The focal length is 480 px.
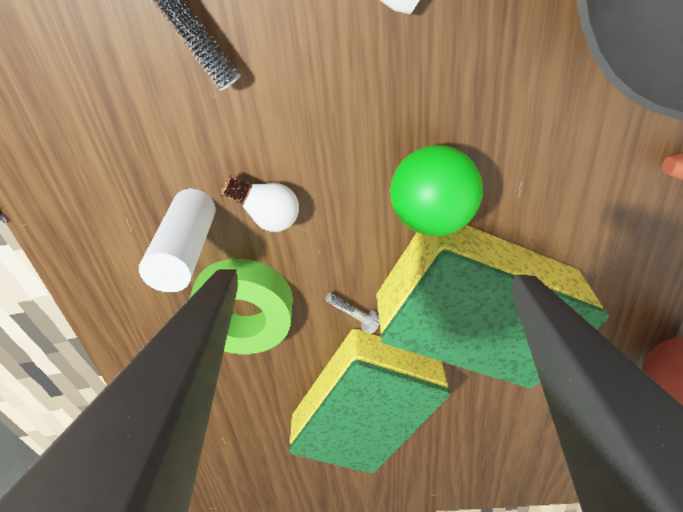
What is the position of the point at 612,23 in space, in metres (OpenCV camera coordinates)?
(0.106, -0.091, 0.186)

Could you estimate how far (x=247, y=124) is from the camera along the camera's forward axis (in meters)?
0.228

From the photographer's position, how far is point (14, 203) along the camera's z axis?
253 mm

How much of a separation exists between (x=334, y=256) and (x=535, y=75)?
13.8 centimetres

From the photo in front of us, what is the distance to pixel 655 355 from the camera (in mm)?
308

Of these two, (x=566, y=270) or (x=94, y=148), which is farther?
(x=566, y=270)

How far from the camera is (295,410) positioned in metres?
0.366

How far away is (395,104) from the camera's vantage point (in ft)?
0.733

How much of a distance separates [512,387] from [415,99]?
9.19 inches

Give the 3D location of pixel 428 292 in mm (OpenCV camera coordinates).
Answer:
(44, 18, 241)

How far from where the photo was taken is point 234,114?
22.5 centimetres

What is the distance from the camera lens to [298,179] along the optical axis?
24.7 centimetres

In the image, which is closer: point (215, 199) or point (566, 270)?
point (215, 199)

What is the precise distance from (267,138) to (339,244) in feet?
0.241

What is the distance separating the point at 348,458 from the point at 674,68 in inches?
11.85

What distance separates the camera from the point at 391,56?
0.211 metres
